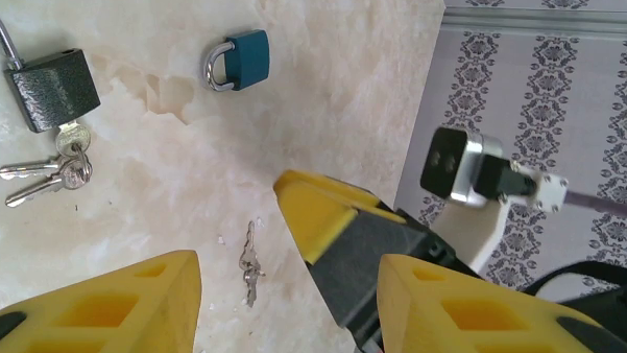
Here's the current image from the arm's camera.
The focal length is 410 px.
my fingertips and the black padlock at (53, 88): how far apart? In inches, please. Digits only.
6
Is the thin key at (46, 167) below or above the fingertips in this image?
above
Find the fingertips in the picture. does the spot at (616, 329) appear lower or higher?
lower
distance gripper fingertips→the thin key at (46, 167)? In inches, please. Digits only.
6
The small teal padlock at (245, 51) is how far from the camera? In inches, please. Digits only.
11
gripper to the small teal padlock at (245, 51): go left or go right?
left
